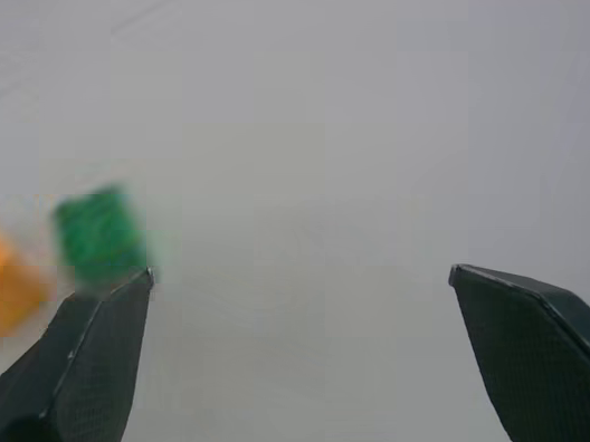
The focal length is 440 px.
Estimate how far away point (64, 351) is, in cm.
6.2
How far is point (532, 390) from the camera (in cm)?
7.2
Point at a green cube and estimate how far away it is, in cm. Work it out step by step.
Position in the image: (103, 248)
Opposite edges: (60, 250), (135, 226)
Size in the image = √((135 − 60)² + (250 − 226)²) = 79 px
Physical size ≈ 3.1 cm
Distance = focal length × physical size / size in the image = 440 × 3.1 / 79 = 17.3 cm
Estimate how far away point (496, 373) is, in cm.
8.3
